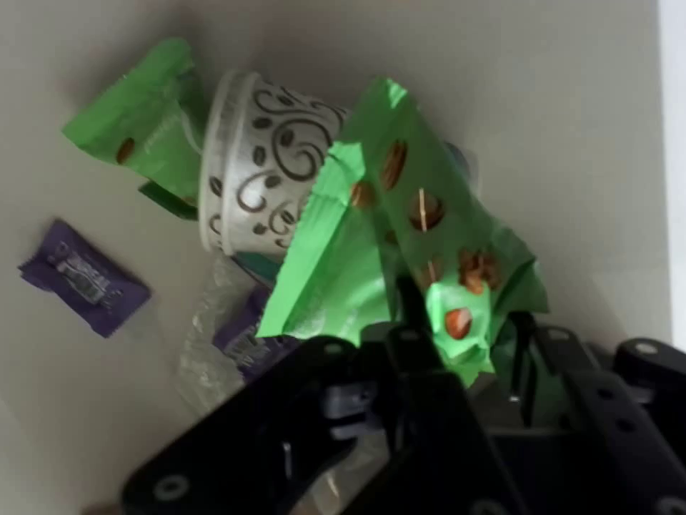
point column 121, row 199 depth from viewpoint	13 inches
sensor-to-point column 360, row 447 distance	14 inches
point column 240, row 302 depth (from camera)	13 inches
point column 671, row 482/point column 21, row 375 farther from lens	point column 21, row 375
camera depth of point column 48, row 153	13 inches
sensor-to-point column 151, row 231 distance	13 inches
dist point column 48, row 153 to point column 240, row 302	6 inches
